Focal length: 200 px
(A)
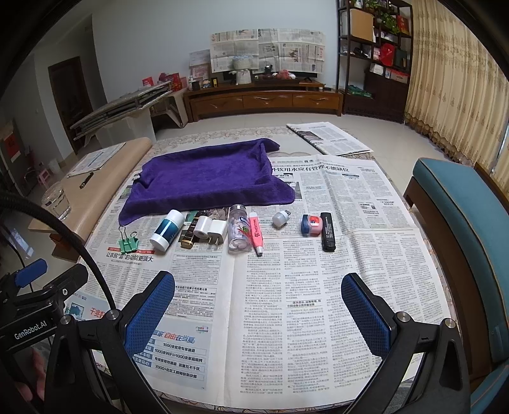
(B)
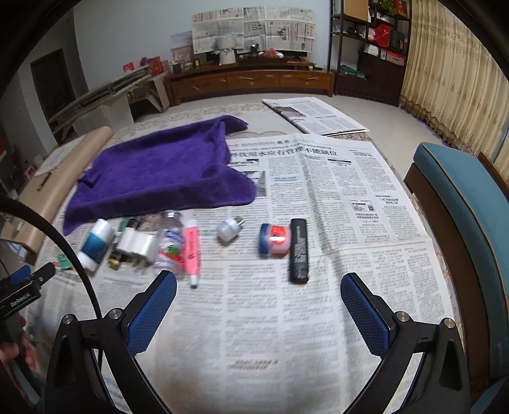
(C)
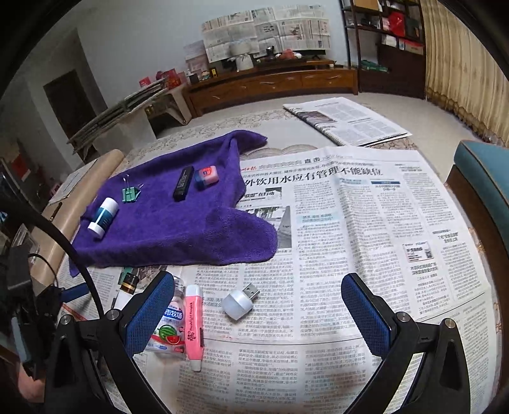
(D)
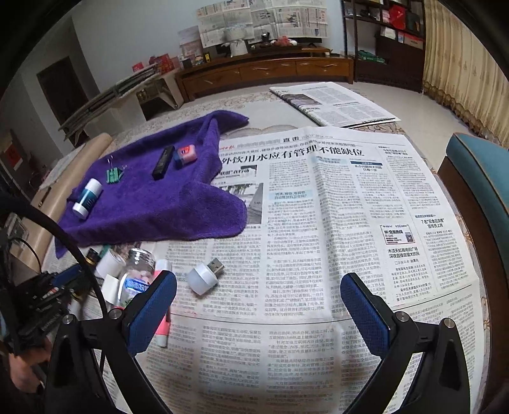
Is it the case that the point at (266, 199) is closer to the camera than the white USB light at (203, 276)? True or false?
False

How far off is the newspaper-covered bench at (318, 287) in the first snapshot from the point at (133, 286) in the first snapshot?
30.2 cm

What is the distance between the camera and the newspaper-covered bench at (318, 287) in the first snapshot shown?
26.4 cm

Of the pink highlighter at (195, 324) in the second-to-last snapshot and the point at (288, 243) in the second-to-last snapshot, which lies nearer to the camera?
The pink highlighter at (195, 324) in the second-to-last snapshot

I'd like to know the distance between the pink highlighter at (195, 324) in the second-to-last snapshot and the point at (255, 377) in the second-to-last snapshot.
7.2 cm

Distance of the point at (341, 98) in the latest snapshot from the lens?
35.7 cm

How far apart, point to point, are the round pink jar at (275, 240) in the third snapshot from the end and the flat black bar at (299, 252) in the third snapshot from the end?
3.0 cm

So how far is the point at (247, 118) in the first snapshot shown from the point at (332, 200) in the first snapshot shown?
186.9 cm

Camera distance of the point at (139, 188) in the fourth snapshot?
26.8 cm

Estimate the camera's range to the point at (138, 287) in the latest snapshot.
14.7 cm

